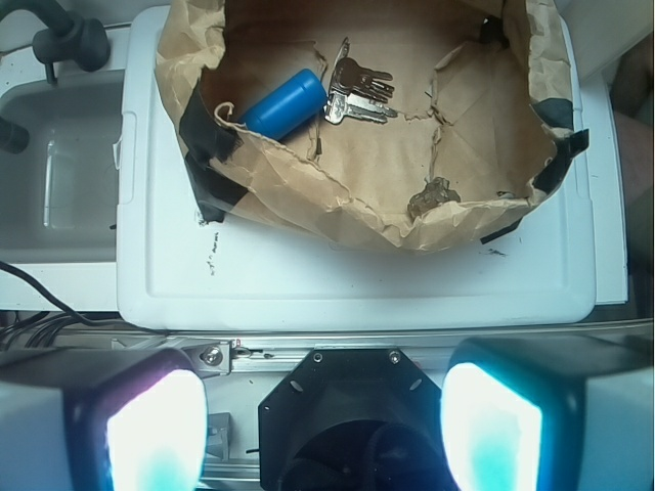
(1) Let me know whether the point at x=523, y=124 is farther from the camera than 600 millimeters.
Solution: nope
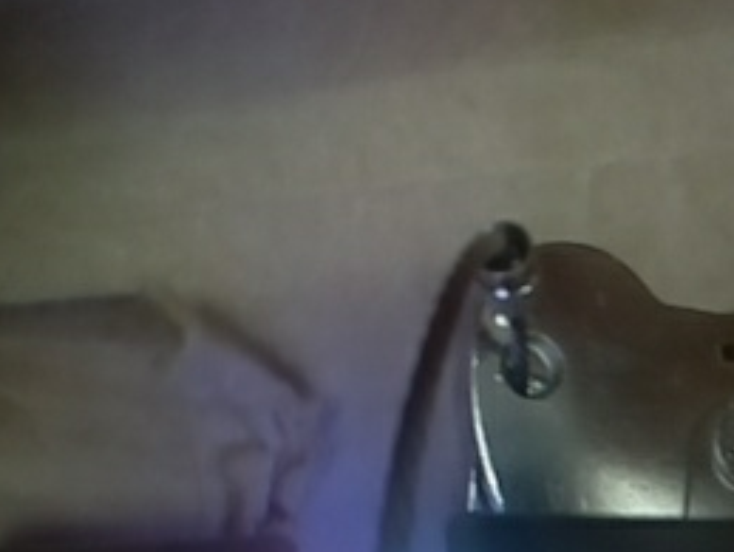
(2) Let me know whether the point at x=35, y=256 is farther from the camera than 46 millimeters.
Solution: yep
